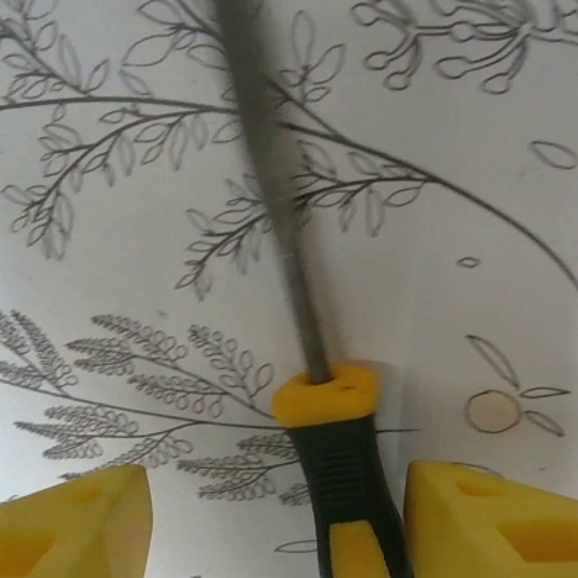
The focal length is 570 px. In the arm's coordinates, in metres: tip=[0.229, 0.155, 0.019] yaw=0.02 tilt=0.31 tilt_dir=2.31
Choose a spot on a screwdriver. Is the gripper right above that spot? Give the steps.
Screwdriver: pixel (343, 495)
Spot straight below the gripper: (288, 462)
Gap right in the picture: about 0.010 m
Gap up in the picture: about -0.001 m
Picture right, in the arm's axes = (cos(yaw), sin(yaw)) = (cos(0.02), sin(0.02)) = (1.000, 0.020)
Picture up, in the arm's axes = (-sin(yaw), cos(yaw)) = (-0.020, 1.000)
Move = gap right * picture right + gap up * picture up = 0.010 * (1.000, 0.020) + (-0.001) * (-0.020, 1.000) = (0.010, -0.001) m
Target = tip + move = (0.229, 0.155) + (0.010, -0.001) = (0.239, 0.154) m
Length of the move = sqrt(0.010^2 + (-0.001)^2) = 0.010 m
Lined up (within 0.02 m)? 0.010 < 0.02, so yes
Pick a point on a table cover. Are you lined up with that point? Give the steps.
Table cover: pixel (21, 70)
Spot straight below the gripper: (288, 462)
Gap right in the picture: about -0.044 m
Gap up in the picture: about 0.068 m
Picture right, in the arm's axes = (cos(yaw), sin(yaw)) = (cos(0.02), sin(0.02)) = (1.000, 0.020)
Picture up, in the arm's axes = (-sin(yaw), cos(yaw)) = (-0.020, 1.000)
Move = gap right * picture right + gap up * picture up = -0.044 * (1.000, 0.020) + 0.068 * (-0.020, 1.000) = (-0.045, 0.067) m
Target = tip + move = (0.229, 0.155) + (-0.045, 0.067) = (0.184, 0.222) m
Length of the move = sqrt((-0.045)^2 + 0.067^2) = 0.081 m
Lined up (within 0.02 m)? 0.081 >= 0.02, so no
